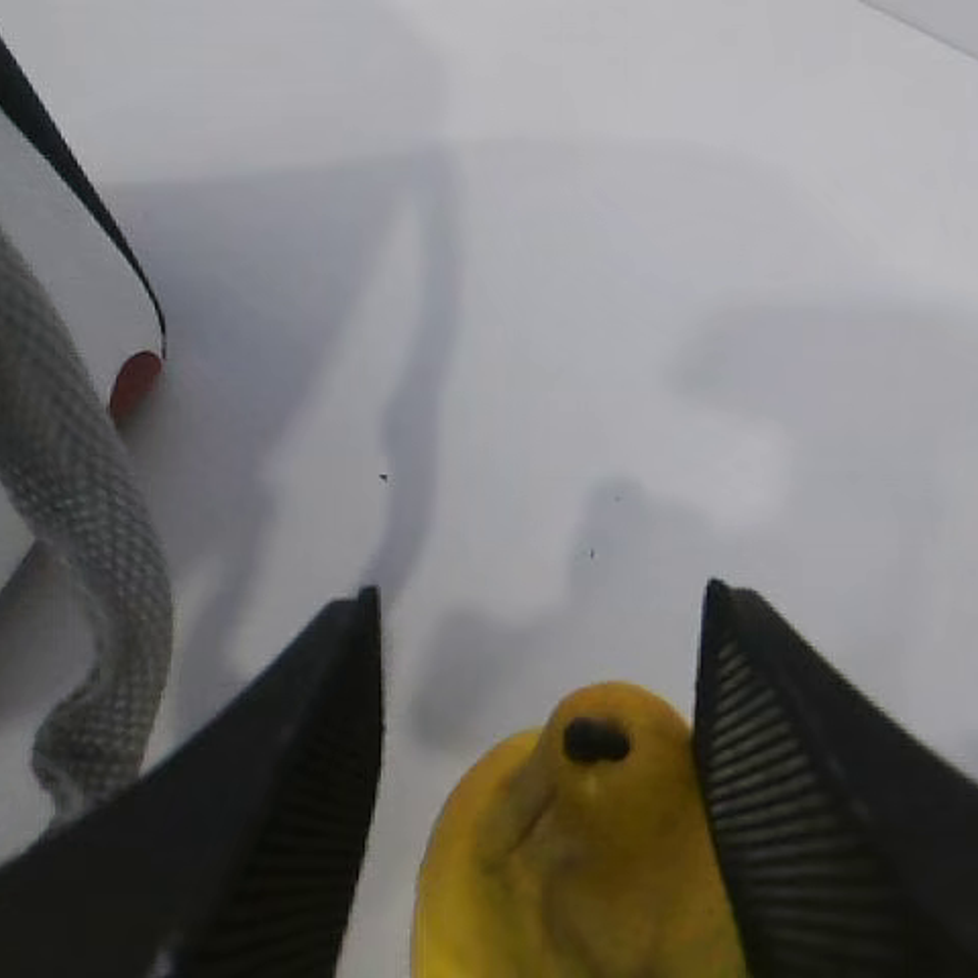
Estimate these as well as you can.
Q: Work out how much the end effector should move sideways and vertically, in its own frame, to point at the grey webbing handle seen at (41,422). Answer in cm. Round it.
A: Move the gripper 6 centimeters to the left and 2 centimeters up.
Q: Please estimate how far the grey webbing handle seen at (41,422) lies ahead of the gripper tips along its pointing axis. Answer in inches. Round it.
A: Approximately 1 inch.
